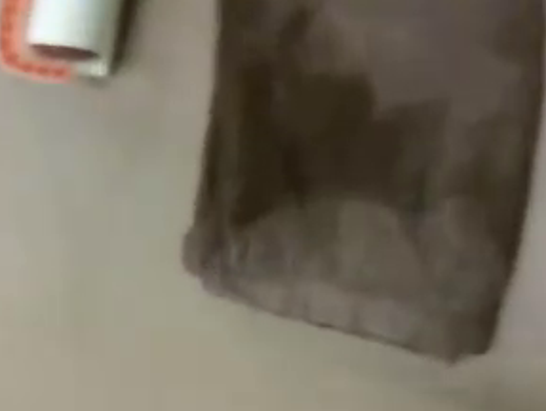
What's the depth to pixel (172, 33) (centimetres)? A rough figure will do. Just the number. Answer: 38
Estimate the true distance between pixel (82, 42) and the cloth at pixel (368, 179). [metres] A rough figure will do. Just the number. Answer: 0.17
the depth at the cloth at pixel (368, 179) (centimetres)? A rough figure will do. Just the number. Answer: 30
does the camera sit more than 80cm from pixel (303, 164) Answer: no
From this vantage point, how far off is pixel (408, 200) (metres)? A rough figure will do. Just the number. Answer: 0.29
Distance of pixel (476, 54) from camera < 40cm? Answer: yes
